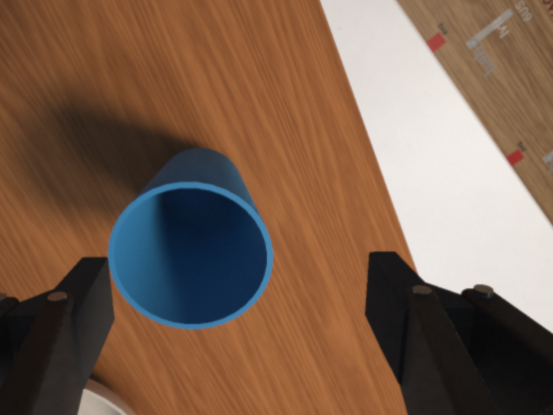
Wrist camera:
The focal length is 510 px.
(1) what is distance of the point at <298, 282> to the camera
[A] 261 millimeters
[B] 389 millimeters
[C] 118 millimeters
[D] 175 millimeters
Solution: [B]
(2) What's the camera's distance to the cup @ <191, 244>?
[A] 500 millimeters
[B] 746 millimeters
[C] 225 millimeters
[D] 335 millimeters
Solution: [D]
(3) Between the point at <300, 343> and the point at <144, 241>, what's closest to the camera?
[A] the point at <300, 343>
[B] the point at <144, 241>
Solution: [B]
(4) What distance is the point at <475, 93> from the camera at?
[A] 1256 millimeters
[B] 2504 millimeters
Solution: [A]
(5) Along the viewing direction, how far away is the point at <423, 177>?
[A] 529 millimeters
[B] 366 millimeters
Solution: [B]
(6) The point at <173, 354> vs the point at <233, 186>, which is nearer the lens?
[A] the point at <173, 354>
[B] the point at <233, 186>
Solution: [B]
(7) What is the true 3D distance from the cup @ <191, 244> to the point at <423, 177>?
[A] 67 millimeters
[B] 106 millimeters
[C] 167 millimeters
[D] 265 millimeters
Solution: [C]
(8) Roughly how far is the point at <173, 354> from the point at <300, 343> in the actual scene?
[A] 521 millimeters
[B] 175 millimeters
[C] 101 millimeters
[D] 302 millimeters
Solution: [C]
